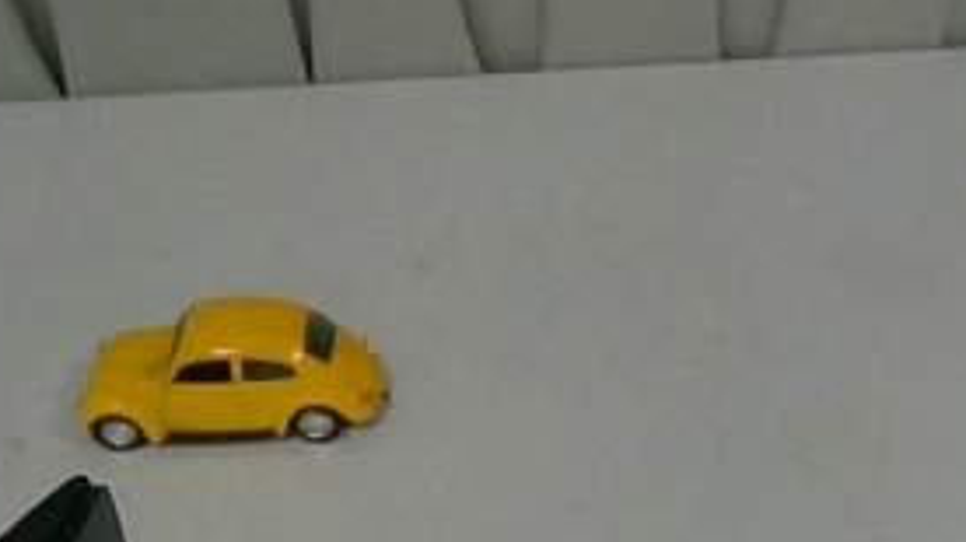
The physical length of the small rounded beetle toy car comes to roughly 10 centimetres.
The width across the small rounded beetle toy car works out to 5 centimetres.
